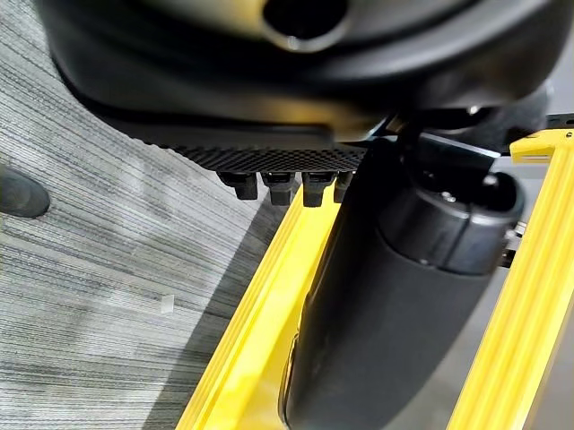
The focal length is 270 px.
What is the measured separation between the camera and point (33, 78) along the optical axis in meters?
0.410

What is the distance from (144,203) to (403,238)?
23.63 inches

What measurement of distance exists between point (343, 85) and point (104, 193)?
58.8 cm

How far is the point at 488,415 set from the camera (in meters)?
0.238

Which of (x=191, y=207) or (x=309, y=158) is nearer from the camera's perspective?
(x=309, y=158)

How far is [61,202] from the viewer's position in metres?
0.466

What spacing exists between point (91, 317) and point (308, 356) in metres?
0.636

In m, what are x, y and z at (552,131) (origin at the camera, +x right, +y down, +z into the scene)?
(0.286, -0.110, 0.310)

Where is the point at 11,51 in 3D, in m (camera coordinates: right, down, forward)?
(-0.430, -0.261, 0.388)

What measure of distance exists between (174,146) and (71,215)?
0.558 metres

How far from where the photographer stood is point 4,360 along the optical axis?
1.501ft

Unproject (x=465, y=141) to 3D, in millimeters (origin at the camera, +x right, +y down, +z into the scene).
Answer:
(31, -16, 52)

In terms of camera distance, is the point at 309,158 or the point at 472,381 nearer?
the point at 309,158

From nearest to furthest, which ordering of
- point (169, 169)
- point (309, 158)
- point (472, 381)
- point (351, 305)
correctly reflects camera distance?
point (351, 305), point (309, 158), point (472, 381), point (169, 169)

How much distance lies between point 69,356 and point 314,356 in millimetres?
673

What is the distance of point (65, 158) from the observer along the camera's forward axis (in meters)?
0.457

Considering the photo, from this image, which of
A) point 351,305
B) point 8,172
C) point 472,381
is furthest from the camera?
point 8,172

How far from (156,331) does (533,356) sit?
66.3cm

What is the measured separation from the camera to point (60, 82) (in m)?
0.430

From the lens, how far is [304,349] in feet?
0.224

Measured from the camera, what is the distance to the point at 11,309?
452mm

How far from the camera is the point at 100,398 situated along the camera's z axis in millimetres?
570
